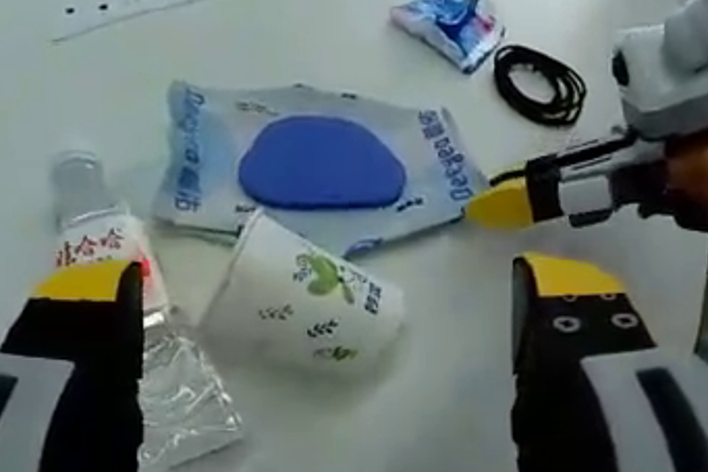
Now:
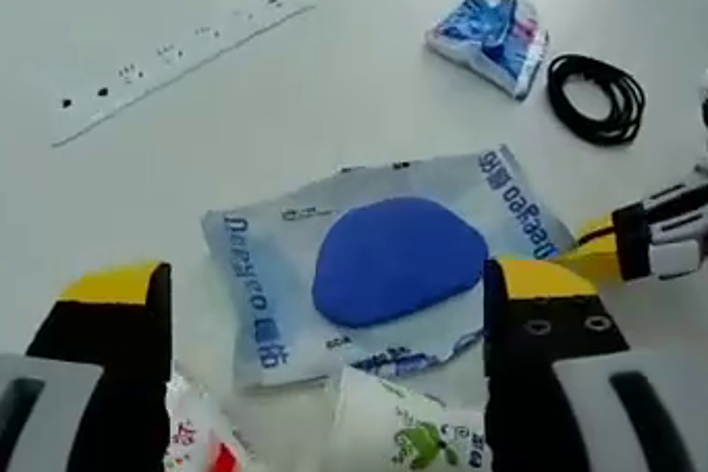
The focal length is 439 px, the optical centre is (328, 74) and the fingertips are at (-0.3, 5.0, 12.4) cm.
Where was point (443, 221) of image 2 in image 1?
[372, 147]
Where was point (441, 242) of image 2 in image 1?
[365, 162]
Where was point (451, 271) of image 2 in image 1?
[367, 187]
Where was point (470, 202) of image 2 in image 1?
[402, 141]
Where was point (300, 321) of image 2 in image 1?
[220, 182]
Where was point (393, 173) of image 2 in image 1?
[339, 100]
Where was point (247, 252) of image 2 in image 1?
[197, 119]
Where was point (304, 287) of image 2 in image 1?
[234, 160]
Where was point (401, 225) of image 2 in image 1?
[333, 139]
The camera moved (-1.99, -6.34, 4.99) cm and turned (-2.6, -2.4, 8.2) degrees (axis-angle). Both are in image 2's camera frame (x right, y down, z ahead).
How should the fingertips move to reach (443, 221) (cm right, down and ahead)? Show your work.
In image 1: (372, 147)
Lens distortion: too large to triangulate
Depth by eye ~ 25.8 cm
Right of the camera ~ 7.2 cm
Down from the camera ~ 9.2 cm
Offset = (right, down, depth) - fingertips = (7.2, 9.2, 25.8) - (-0.3, 5.0, 12.4) = (7.5, 4.2, 13.4) cm
Between the fingers? no
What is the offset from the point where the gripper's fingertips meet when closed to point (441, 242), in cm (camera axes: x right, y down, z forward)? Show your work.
In image 1: (365, 162)
Lens distortion: too large to triangulate
Depth by eye ~ 24.7 cm
Right of the camera ~ 6.9 cm
Down from the camera ~ 10.2 cm
Offset = (right, down, depth) - fingertips = (6.9, 10.2, 24.7) - (-0.3, 5.0, 12.4) = (7.2, 5.2, 12.3) cm
Between the fingers? no
